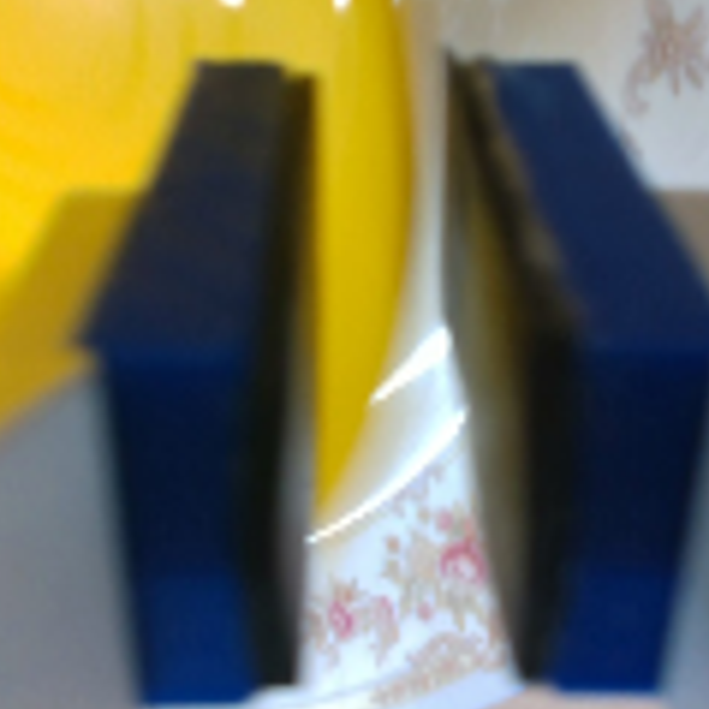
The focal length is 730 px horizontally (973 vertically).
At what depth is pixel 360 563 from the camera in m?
0.183

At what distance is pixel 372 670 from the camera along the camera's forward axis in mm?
204

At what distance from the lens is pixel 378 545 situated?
7.07 inches

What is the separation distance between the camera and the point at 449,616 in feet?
0.624

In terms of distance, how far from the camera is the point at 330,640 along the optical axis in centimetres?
20.0

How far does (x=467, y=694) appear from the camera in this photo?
0.206 metres

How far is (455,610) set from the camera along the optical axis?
0.620 feet

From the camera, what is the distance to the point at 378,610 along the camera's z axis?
7.55 inches

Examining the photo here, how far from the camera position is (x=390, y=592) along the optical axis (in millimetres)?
188

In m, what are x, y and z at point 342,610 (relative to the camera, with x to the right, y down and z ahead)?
(-0.003, 0.050, 0.193)
